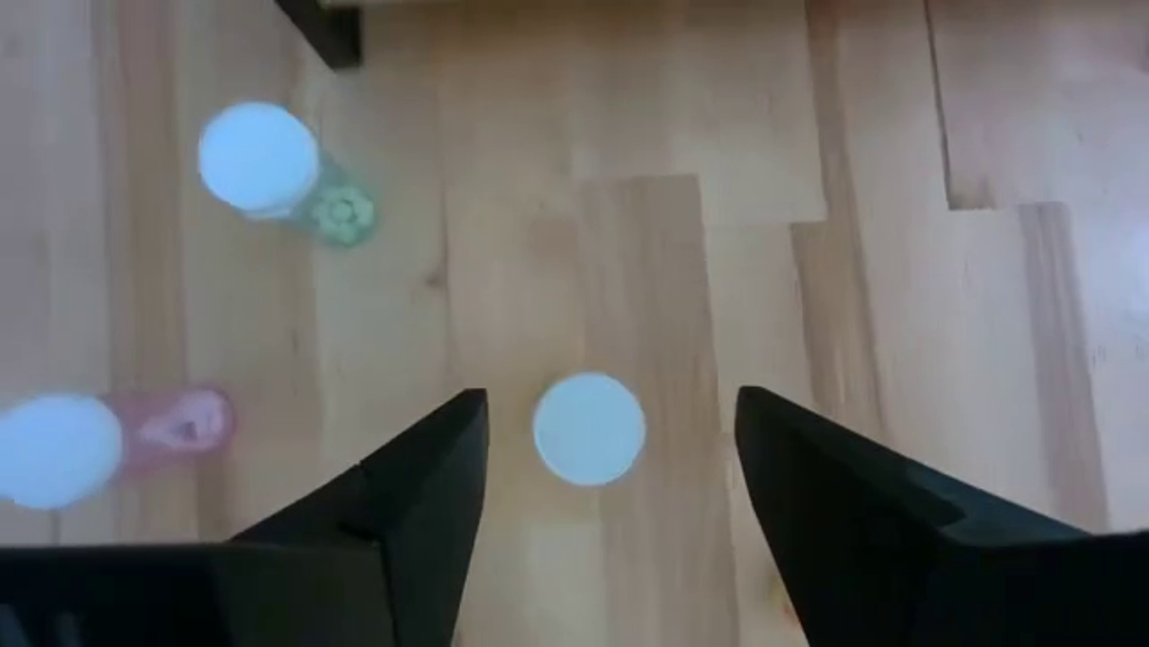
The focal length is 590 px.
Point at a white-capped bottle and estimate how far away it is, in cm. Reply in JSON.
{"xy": [591, 430], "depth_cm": 14.0}
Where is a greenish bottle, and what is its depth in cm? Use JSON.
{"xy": [259, 159], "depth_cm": 13.9}
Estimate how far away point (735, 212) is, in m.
0.203
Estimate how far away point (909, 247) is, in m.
0.204
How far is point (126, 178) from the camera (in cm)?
19.8
